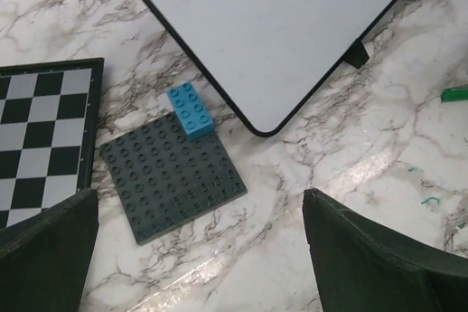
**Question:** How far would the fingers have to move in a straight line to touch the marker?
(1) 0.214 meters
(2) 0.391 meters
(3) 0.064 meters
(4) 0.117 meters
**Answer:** (2) 0.391 meters

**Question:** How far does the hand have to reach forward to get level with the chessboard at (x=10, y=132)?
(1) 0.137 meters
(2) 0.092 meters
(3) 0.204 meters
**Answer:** (3) 0.204 meters

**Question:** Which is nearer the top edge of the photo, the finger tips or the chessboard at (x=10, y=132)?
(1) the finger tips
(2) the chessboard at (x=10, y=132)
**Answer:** (2) the chessboard at (x=10, y=132)

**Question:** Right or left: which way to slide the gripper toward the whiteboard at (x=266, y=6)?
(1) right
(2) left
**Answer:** (1) right

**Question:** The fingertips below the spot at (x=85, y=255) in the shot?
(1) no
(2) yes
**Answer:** (1) no

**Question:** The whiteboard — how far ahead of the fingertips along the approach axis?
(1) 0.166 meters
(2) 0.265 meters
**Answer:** (2) 0.265 meters

